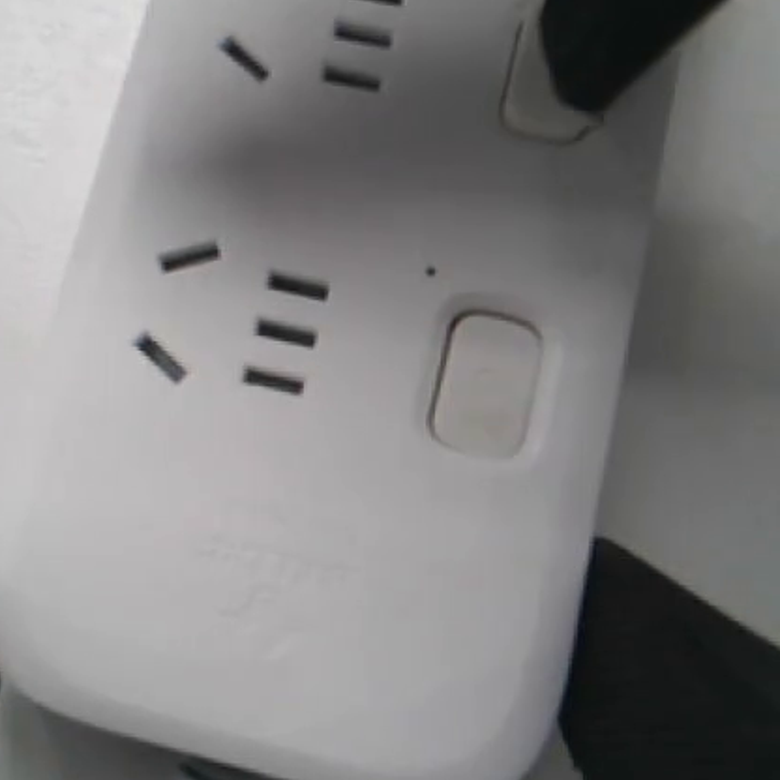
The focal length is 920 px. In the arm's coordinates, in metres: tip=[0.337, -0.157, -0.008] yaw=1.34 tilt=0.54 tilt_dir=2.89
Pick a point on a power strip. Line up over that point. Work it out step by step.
Power strip: pixel (287, 539)
Where the gripper would land: (283, 645)
Gap right in the image ≈ 0.000 m
Gap up in the image ≈ 0.012 m
Image right, in the arm's axes = (cos(yaw), sin(yaw)) = (cos(1.34), sin(1.34)) = (0.229, 0.973)
Image up, in the arm's axes = (-sin(yaw), cos(yaw)) = (-0.973, 0.229)
Move = gap right × image right + gap up × image up = 0.000 × (0.229, 0.973) + 0.012 × (-0.973, 0.229) = (-0.012, 0.003) m
New position = tip + move = (0.337, -0.157) + (-0.012, 0.003) = (0.325, -0.154) m
Distance to move = √((-0.012)² + 0.003²) = 0.012 m
Lined up before the move (within 0.02 m)? 0.012 < 0.02, so yes
